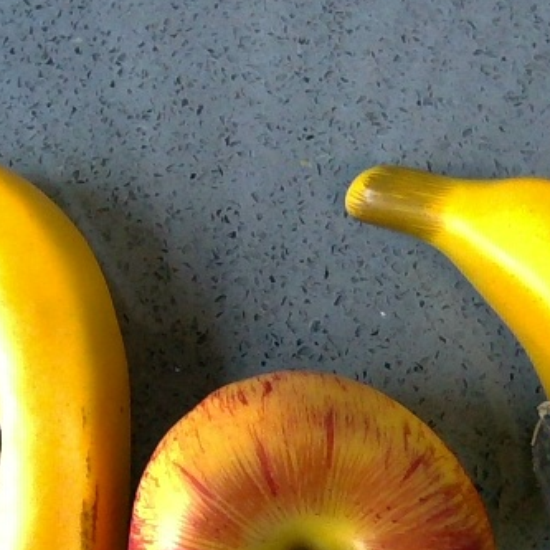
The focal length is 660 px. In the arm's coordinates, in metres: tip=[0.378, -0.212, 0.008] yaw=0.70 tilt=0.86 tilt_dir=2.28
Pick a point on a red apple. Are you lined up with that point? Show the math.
Red apple: pixel (312, 529)
Spot straight below the gripper: (247, 442)
Gap right in the picture: about 0.011 m
Gap up in the picture: about -0.015 m
Picture right, in the arm's axes = (cos(yaw), sin(yaw)) = (cos(0.70), sin(0.70)) = (0.765, 0.644)
Picture up, in the arm's axes = (-sin(yaw), cos(yaw)) = (-0.644, 0.765)
Move = gap right * picture right + gap up * picture up = 0.011 * (0.765, 0.644) + (-0.015) * (-0.644, 0.765) = (0.018, -0.004) m
New position = tip + move = (0.378, -0.212) + (0.018, -0.004) = (0.396, -0.216) m
Distance to move = sqrt(0.018^2 + (-0.004)^2) = 0.018 m
Lined up (within 0.02 m)? 0.018 < 0.02, so yes
